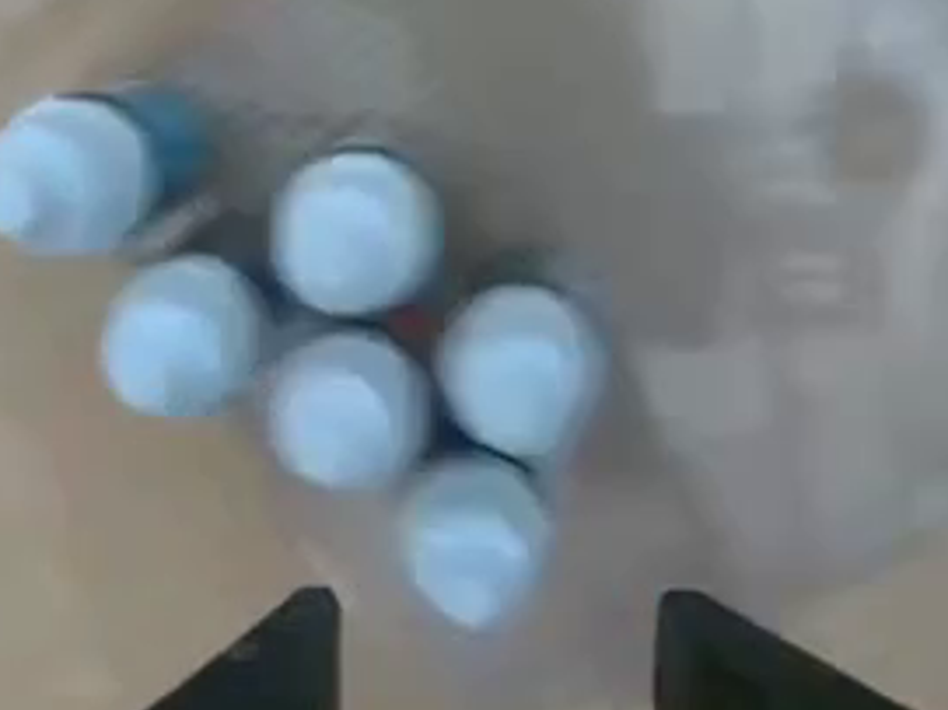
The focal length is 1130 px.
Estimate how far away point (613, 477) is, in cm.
17.4
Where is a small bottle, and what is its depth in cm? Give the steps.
Location: (96, 155)
Opposite edges: (92, 96), (92, 253)
Size in the image = 253 - 96 = 157 px
True size ≈ 1.8 cm
Depth = focal length · true size / size in the image = 1130 · 1.8 / 157 = 13.0 cm
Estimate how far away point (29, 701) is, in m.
0.20
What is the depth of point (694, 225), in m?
0.16
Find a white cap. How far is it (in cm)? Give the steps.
Location: (355, 211)
Opposite edges: (274, 232), (442, 232)
Size in the image = 442 - 274 = 168 px
True size ≈ 1.9 cm
Depth = focal length · true size / size in the image = 1130 · 1.9 / 168 = 12.8 cm
